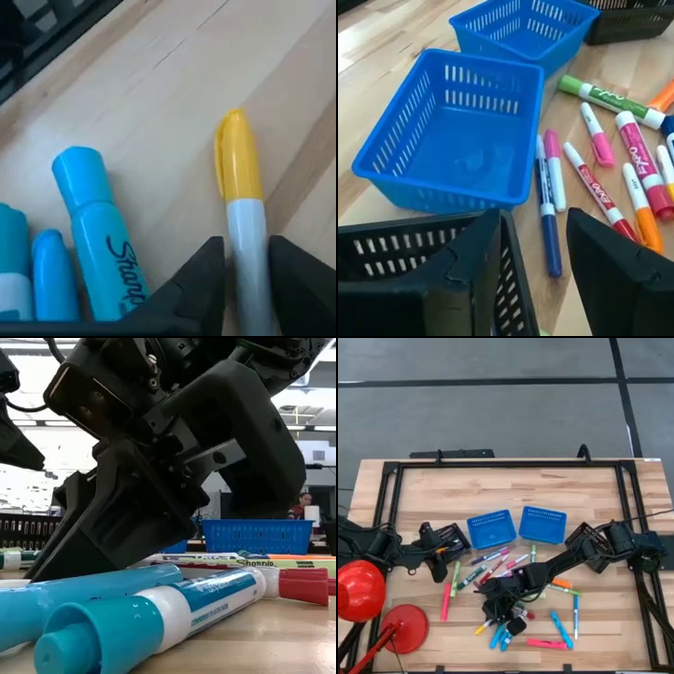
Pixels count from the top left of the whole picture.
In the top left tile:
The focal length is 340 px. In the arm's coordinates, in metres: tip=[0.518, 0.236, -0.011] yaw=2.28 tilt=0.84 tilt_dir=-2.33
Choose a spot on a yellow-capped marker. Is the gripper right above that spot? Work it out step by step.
Yellow-capped marker: at (239, 198)
Where the gripper would land: (248, 248)
Offset right in the image ≈ -0.001 m
Offset up in the image ≈ 0.009 m
Image right, in the arm's axes = (cos(yaw), sin(yaw)) = (cos(2.28), sin(2.28)) = (-0.651, 0.759)
Image up, in the arm's axes = (-sin(yaw), cos(yaw)) = (-0.759, -0.651)
Move = offset right · image right + offset up · image up = -0.001 · (-0.651, 0.759) + 0.009 · (-0.759, -0.651) = (-0.006, -0.007) m
Goal = tip + move = (0.518, 0.236) + (-0.006, -0.007) = (0.512, 0.229) m
Length of the move = √((-0.006)² + (-0.007)²) = 0.009 m
Lined up (within 0.02 m)? 0.009 < 0.02, so yes
